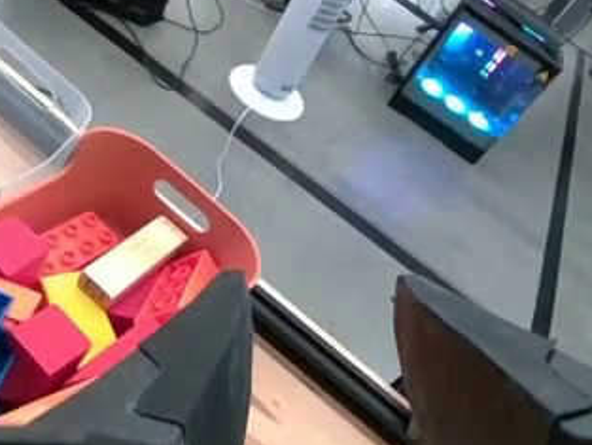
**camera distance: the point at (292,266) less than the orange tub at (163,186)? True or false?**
false

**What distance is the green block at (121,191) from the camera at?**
not in this picture

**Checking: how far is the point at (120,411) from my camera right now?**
0.06 m

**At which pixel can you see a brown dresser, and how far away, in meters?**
not found

